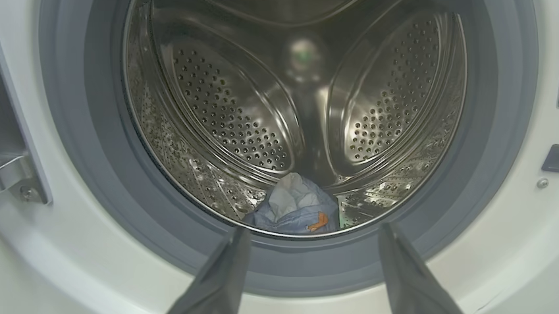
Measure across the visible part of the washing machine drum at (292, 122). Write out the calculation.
Physical size ~ 31.4 cm
Endpoints: (56, 122), (527, 122)
Size in pixels = 527 - 56 = 471 px
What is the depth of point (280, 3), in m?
0.470
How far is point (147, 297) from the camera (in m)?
0.290
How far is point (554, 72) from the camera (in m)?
0.205
